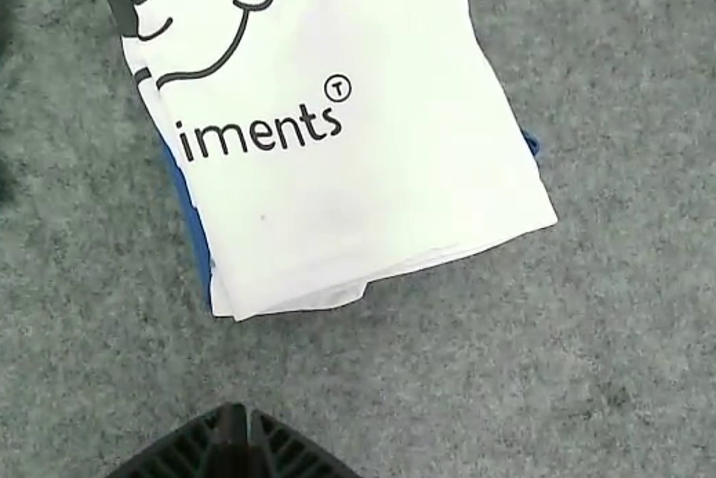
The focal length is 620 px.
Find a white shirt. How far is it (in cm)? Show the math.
Pixel: (344, 144)
Edge pixels: (170, 166), (487, 60)
Size in the image = sqrt((487 - 170)**2 + (166 - 60)**2) = 334 px
Actual size ~ 14.3 cm
Distance = focal length * actual size / size in the image = 620 * 14.3 / 334 = 26.5 cm
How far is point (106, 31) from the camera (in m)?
0.276
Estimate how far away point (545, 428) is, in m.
0.310
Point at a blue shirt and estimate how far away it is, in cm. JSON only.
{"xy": [189, 210], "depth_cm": 26.4}
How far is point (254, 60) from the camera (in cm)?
26.4
